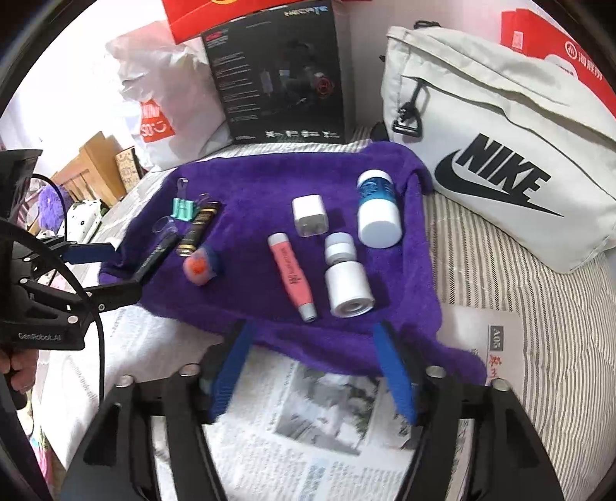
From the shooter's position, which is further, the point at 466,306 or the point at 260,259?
the point at 260,259

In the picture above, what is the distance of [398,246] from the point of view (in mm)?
201

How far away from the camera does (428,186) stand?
9.27 inches

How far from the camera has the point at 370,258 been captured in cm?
20.0

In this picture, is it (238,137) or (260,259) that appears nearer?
(260,259)

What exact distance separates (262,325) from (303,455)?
95 mm

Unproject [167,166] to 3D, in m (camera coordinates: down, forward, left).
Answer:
(-0.172, 0.400, 0.282)

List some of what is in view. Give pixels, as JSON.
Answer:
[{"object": "white bag", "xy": [502, 127]}]

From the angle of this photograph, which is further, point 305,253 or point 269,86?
point 269,86

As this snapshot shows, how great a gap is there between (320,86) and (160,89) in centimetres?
24.2

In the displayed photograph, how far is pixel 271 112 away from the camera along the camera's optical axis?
0.333 meters

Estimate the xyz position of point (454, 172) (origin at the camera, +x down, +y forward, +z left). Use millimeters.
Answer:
(-82, 202, -149)

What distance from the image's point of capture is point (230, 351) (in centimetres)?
8.2

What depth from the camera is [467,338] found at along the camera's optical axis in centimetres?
13.9

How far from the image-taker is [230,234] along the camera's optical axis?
245 mm

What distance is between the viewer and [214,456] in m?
0.115

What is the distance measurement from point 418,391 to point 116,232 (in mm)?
456

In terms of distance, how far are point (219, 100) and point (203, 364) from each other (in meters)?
0.426
